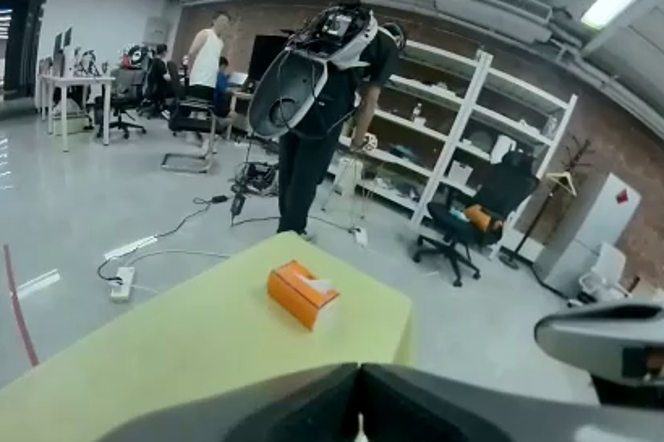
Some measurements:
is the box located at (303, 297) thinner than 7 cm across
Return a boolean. false
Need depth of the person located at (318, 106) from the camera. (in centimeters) 109.5 cm
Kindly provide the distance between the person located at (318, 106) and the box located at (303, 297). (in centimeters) 98.7 cm
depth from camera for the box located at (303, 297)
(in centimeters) 50.3 cm
